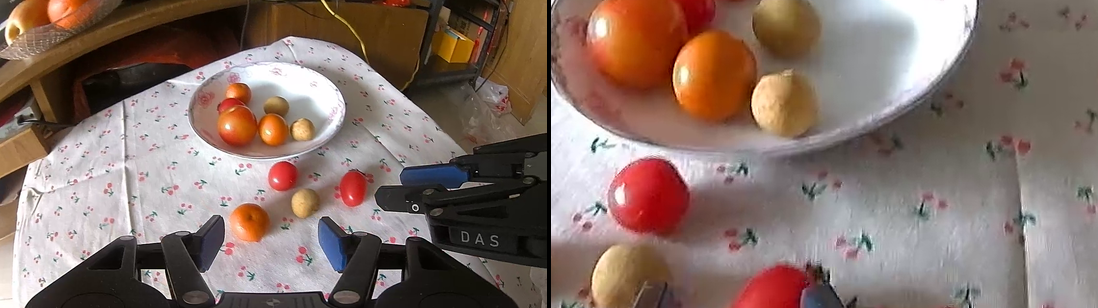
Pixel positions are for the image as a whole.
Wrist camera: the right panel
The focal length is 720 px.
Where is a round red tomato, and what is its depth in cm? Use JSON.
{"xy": [648, 196], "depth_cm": 24.3}
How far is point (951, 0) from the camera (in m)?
0.28
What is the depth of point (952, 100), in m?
0.28
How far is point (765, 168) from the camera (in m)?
0.27
